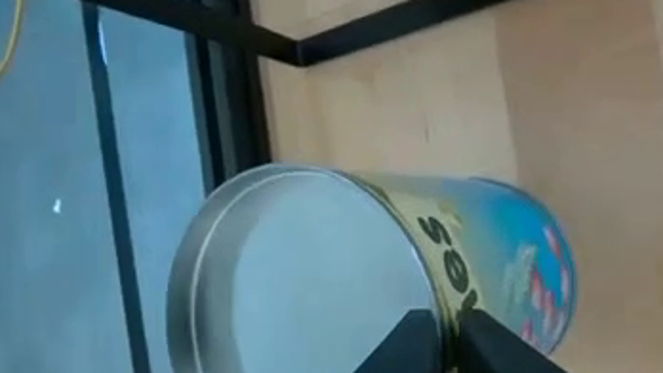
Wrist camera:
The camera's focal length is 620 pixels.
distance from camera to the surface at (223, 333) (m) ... 0.130
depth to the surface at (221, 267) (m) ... 0.129
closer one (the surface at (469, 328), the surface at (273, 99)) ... surface at (469, 328)
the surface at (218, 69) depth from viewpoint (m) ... 0.252
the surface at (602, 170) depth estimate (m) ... 0.177
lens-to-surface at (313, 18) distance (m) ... 0.243
